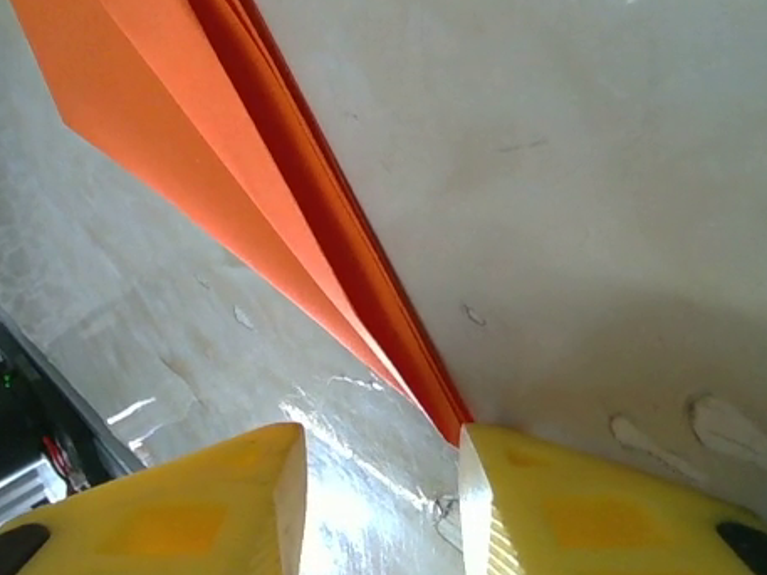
Tell me the along-axis distance from the gripper's tips to the thin bright orange paper sheet at [165, 69].

5.1cm.

Sighting down the gripper, is the thin bright orange paper sheet at [165, 69] within 4cm of that line?

No.

